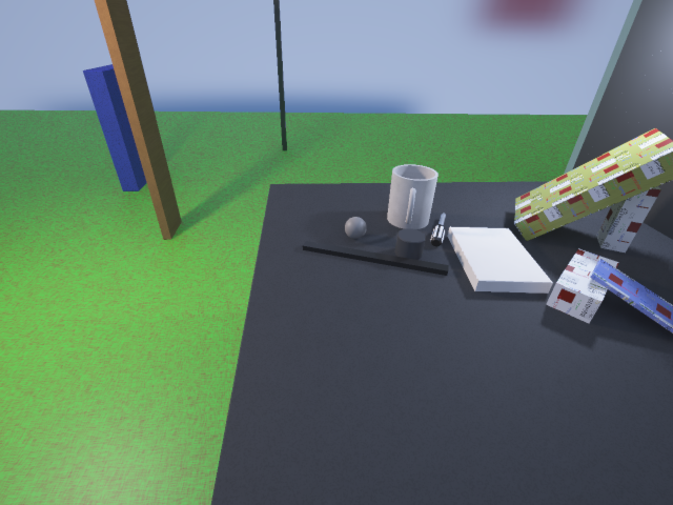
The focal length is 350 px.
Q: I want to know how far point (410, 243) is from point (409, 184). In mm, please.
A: 124 millimeters
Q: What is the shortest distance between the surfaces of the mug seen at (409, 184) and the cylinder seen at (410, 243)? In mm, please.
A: 31 millimeters
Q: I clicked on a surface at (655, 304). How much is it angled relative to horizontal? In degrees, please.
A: 17 deg
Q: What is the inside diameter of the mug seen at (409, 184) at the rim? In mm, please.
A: 75 millimeters
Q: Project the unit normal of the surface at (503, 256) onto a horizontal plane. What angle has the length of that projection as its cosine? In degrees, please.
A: 90 deg
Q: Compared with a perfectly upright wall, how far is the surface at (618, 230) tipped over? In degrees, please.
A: 0 deg
